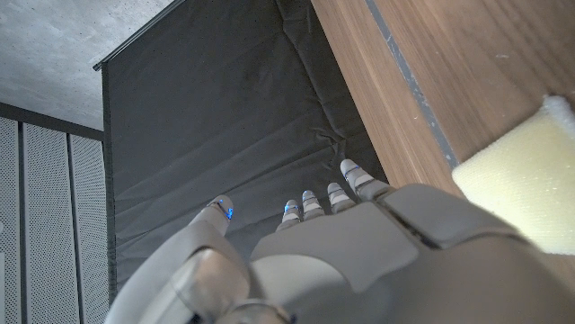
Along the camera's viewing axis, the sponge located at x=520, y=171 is 13 cm out.
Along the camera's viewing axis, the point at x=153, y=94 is 73 cm out.
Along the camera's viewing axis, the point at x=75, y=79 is 104 cm out.
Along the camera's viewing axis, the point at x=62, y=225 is 111 cm out.
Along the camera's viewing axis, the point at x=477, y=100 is 16 cm out.
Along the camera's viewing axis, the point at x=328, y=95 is 54 cm out.
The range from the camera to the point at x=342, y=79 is 53 cm.
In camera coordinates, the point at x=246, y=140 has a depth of 58 cm.
